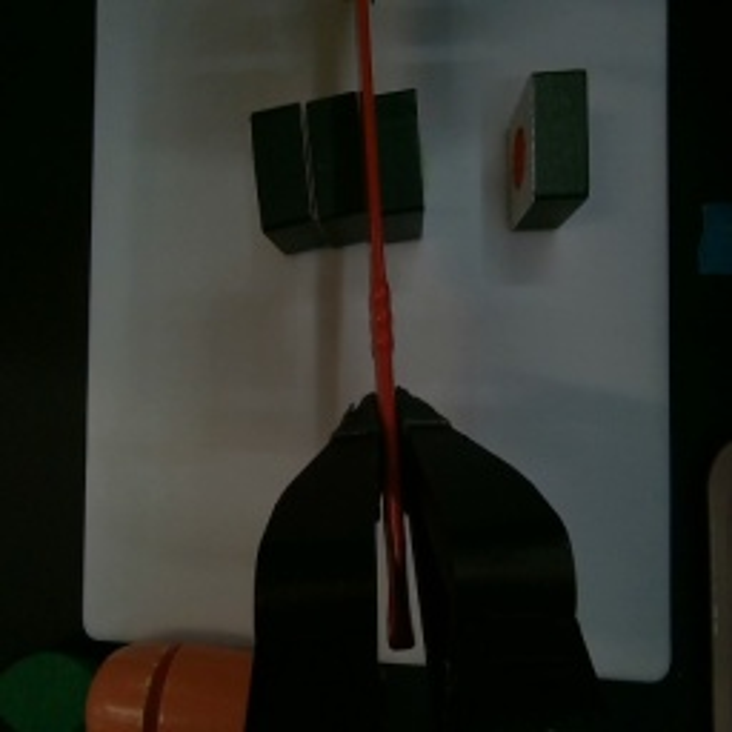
> How far back from the lens is the green toy at (35, 693)?
Options: 40.3 centimetres | 20.7 centimetres
20.7 centimetres
> Can you tell if the surface at (81, 95) is closer to the camera than the surface at (373, 627)?
Options: No | Yes
No
> How far back from the lens is the surface at (193, 370)?
Options: 35.2 centimetres | 21.1 centimetres
21.1 centimetres
> Estimate the camera's range to the surface at (707, 218).
Options: 11.1 centimetres | 19.3 centimetres
19.3 centimetres
> What distance separates the surface at (616, 315) from the camera?
Options: 19.6 centimetres | 12.9 centimetres | 29.8 centimetres | 45.3 centimetres
19.6 centimetres
